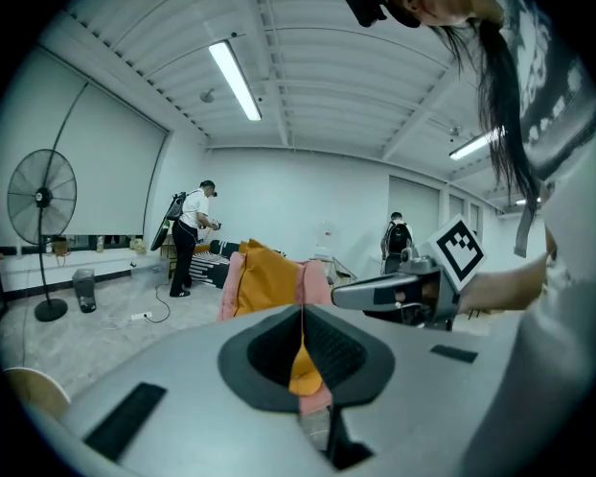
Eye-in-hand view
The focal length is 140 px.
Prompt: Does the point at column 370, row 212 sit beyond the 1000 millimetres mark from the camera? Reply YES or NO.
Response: YES.

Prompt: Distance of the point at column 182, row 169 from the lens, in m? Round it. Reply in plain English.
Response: The depth of the point at column 182, row 169 is 2.16 metres.

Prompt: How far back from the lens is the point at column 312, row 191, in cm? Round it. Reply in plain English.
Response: The point at column 312, row 191 has a depth from the camera of 257 centimetres.

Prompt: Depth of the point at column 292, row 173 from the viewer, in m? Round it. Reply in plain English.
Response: From where the picture was taken, the point at column 292, row 173 is about 2.59 metres away.

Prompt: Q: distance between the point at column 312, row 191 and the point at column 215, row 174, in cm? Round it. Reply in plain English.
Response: A string stretched from the point at column 312, row 191 to the point at column 215, row 174 would measure 212 centimetres.

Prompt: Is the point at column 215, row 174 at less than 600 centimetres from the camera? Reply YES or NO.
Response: YES.

